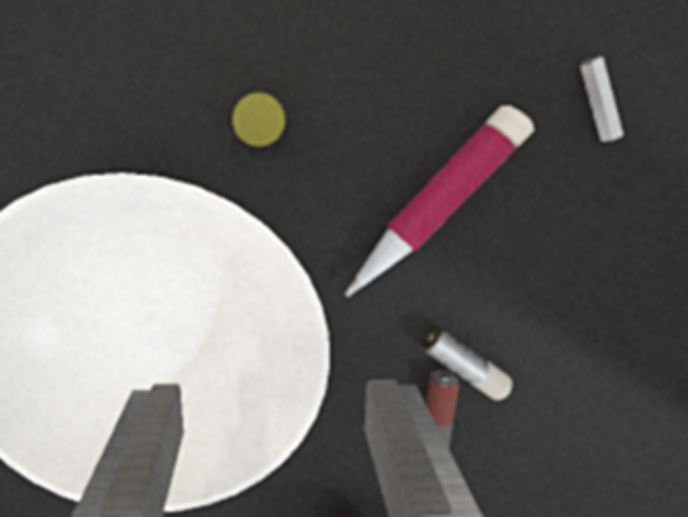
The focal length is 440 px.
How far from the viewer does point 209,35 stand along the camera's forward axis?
0.171 meters

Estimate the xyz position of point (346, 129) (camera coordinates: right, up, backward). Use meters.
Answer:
(-0.001, 0.059, -0.197)

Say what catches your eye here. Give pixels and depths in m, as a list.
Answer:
- cap (258,119): 0.173 m
- bowl (129,319): 0.207 m
- battery (466,362): 0.237 m
- marker (448,191): 0.199 m

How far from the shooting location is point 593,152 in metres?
0.222

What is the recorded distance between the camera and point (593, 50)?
20.4 centimetres

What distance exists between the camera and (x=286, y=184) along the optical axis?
201 mm

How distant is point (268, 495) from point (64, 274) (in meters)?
0.173

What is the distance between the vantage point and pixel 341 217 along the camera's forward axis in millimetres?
212

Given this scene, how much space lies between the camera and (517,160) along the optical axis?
217 millimetres

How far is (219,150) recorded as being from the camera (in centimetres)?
18.9

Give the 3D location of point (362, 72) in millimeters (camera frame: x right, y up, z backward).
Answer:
(7, 82, -189)

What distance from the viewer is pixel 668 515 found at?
321 millimetres
